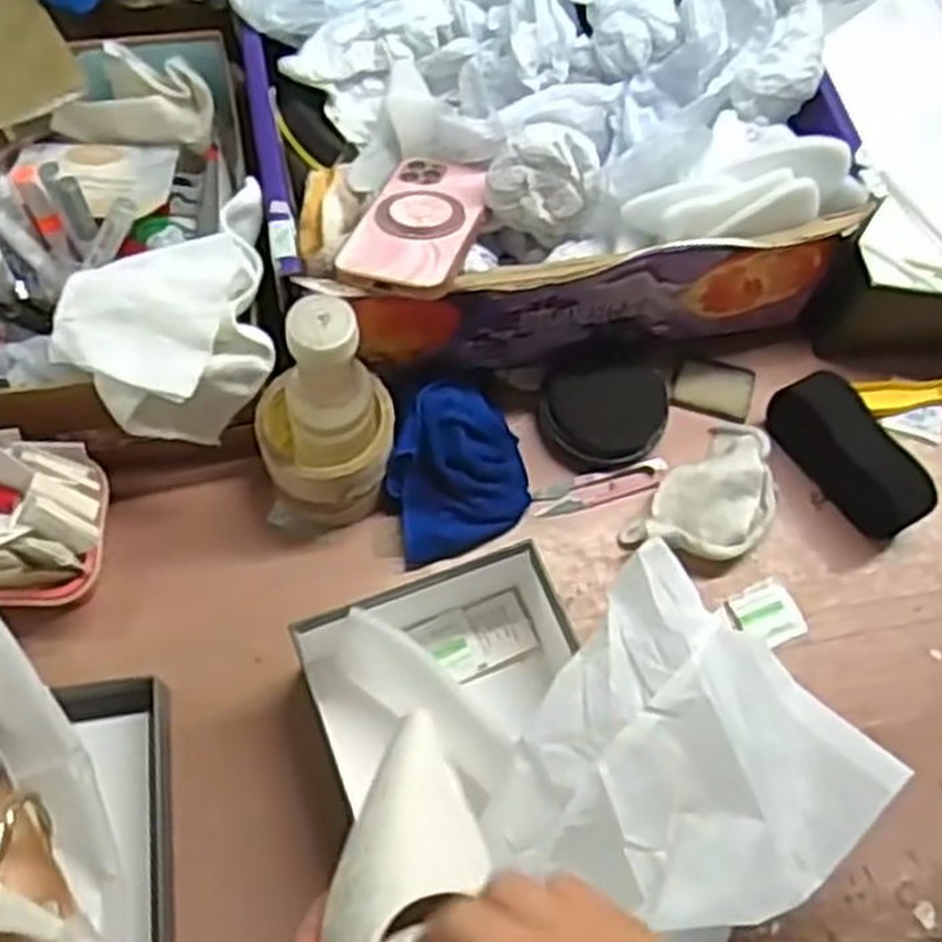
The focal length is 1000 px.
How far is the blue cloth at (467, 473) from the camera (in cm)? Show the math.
Edges: (427, 383), (474, 550)
True size parallel to the image plane ~ 12.0 cm
Size in the image = sqrt((474 - 427)**2 + (550 - 383)**2) = 173 px
Depth = focal length * true size / size in the image = 1000 * 12.0 / 173 = 69.4 cm
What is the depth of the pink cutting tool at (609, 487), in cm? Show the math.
Edges: (535, 506), (668, 469)
True size parallel to the image plane ~ 10.1 cm
Size in the image = sqrt((668 - 535)**2 + (506 - 469)**2) = 138 px
Depth = focal length * true size / size in the image = 1000 * 10.1 / 138 = 73.2 cm
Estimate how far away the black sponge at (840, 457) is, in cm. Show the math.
Edges: (786, 386), (909, 527)
True size parallel to the image plane ~ 13.4 cm
Size in the image = sqrt((909 - 786)**2 + (527 - 386)**2) = 187 px
Depth = focal length * true size / size in the image = 1000 * 13.4 / 187 = 71.7 cm
